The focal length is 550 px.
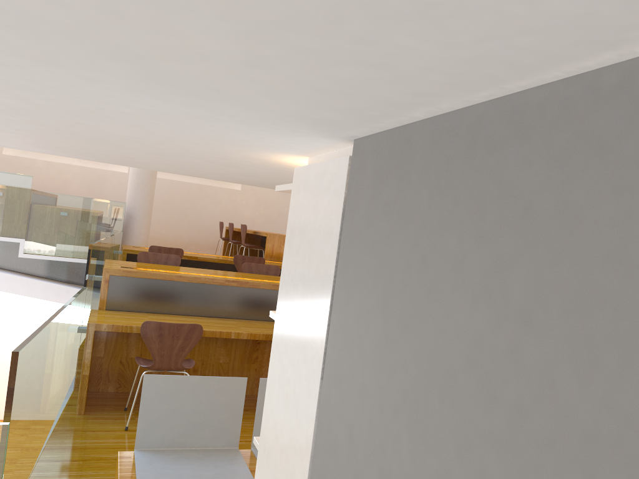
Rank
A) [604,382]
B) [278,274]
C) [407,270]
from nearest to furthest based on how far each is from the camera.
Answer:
[604,382], [407,270], [278,274]

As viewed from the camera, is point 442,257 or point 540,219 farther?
point 442,257

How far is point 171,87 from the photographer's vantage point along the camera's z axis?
0.81 m

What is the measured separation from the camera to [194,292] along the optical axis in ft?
14.3

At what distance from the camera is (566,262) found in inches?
20.4

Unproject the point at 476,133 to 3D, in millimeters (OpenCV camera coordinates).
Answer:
(192, -129, 676)

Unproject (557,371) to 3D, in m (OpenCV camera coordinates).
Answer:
(0.22, 0.12, 0.51)

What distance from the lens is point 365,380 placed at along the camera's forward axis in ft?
2.86

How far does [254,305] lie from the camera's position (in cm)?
453

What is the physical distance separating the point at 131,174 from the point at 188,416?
7075 millimetres

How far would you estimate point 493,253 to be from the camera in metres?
0.62

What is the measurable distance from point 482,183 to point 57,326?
9.36 feet

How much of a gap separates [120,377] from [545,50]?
4.21 metres

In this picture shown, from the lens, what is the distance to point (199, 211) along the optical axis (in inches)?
435

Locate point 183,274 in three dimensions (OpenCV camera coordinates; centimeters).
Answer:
(-107, 28, 435)

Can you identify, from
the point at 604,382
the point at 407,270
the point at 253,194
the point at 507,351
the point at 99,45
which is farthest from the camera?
the point at 253,194

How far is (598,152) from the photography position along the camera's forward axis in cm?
50

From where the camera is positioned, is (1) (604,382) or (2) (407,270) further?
(2) (407,270)

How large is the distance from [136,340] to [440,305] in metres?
3.85

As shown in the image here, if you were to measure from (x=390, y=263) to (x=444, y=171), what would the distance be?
7.0 inches

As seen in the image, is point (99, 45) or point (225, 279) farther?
point (225, 279)

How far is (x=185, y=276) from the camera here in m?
4.31

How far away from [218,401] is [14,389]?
82 centimetres
